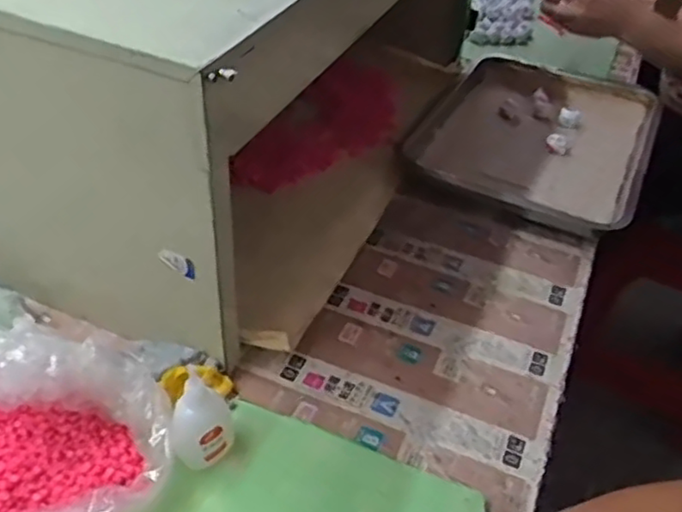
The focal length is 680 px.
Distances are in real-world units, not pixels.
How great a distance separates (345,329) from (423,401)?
9.8 cm

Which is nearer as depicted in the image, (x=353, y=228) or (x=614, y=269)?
(x=353, y=228)

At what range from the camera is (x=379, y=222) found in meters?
0.705

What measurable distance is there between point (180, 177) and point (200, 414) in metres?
0.166

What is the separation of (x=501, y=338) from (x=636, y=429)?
843mm

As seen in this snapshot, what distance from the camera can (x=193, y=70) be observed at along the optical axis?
38.1cm

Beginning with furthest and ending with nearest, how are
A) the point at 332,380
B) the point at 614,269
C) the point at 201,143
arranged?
the point at 614,269
the point at 332,380
the point at 201,143

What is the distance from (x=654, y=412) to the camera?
1273 millimetres

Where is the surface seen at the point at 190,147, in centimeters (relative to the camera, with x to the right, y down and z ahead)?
(-9.3, -6.7, 41.8)

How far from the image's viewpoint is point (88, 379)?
476 mm

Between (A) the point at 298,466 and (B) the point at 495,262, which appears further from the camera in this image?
(B) the point at 495,262

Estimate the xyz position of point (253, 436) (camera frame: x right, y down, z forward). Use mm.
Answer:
(-66, 138, 517)

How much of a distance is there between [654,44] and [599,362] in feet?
2.084

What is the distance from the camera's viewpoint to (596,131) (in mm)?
781

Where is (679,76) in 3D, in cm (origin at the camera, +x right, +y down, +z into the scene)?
(41.4, -22.0, 82.9)

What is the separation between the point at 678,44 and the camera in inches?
30.73

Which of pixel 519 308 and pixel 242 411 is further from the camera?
pixel 519 308

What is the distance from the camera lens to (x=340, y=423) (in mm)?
532

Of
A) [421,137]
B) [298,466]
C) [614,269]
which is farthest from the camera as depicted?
[614,269]

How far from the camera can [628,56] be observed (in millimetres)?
846

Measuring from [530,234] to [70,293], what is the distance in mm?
440

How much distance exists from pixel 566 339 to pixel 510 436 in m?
0.116

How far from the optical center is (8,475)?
0.460 metres
